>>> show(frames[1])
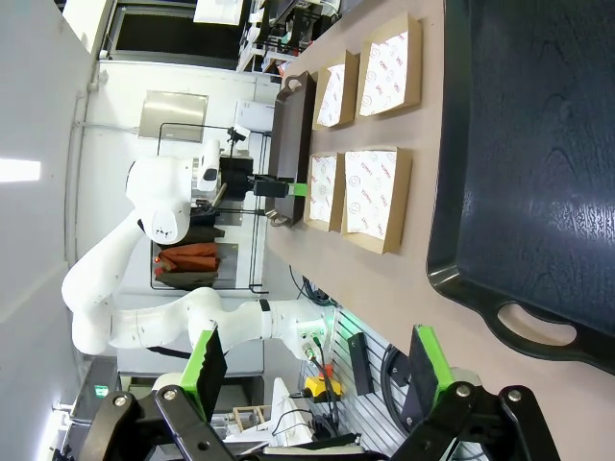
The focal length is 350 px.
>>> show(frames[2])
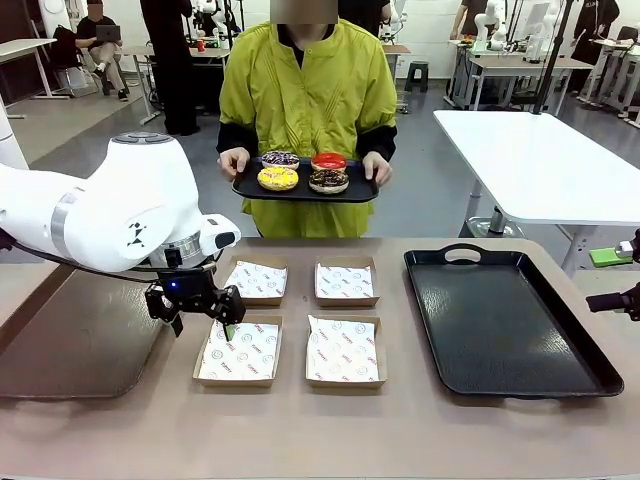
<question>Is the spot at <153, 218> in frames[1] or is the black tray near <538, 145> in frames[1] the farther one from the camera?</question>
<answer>The spot at <153, 218> in frames[1]</answer>
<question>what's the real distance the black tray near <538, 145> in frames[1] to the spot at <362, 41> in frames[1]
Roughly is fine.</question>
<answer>Around 438 millimetres</answer>
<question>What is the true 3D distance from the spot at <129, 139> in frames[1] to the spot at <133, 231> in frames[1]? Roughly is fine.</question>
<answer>Around 3802 millimetres</answer>
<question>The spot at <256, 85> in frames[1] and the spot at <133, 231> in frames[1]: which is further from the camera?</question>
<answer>The spot at <256, 85> in frames[1]</answer>
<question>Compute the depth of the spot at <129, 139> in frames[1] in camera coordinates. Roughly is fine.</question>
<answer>Around 3802 millimetres</answer>
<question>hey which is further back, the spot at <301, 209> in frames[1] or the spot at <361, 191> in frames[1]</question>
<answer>The spot at <301, 209> in frames[1]</answer>
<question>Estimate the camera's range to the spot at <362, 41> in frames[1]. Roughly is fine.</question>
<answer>Around 574 millimetres</answer>
